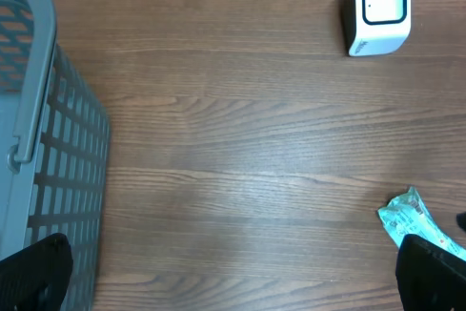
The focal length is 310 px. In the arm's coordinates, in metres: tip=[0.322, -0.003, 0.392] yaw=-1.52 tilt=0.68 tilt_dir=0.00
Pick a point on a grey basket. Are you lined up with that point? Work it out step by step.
Grey basket: at (16, 122)
Where the gripper would land, going straight down: (219, 220)
Offset right in the picture: about -0.149 m
Offset up in the picture: about 0.074 m
Picture right, in the arm's axes = (cos(yaw), sin(yaw)) = (cos(-1.52), sin(-1.52)) = (0.051, -0.999)
Picture up, in the arm's axes = (-sin(yaw), cos(yaw)) = (0.999, 0.051)
Move = offset right * picture right + offset up * picture up = -0.149 * (0.051, -0.999) + 0.074 * (0.999, 0.051) = (0.066, 0.153) m
New position = tip + move = (0.322, -0.003) + (0.066, 0.153) = (0.388, 0.150) m
Length of the move = sqrt(0.066^2 + 0.153^2) = 0.167 m
Lined up (within 0.02 m)? 0.167 >= 0.02, so no
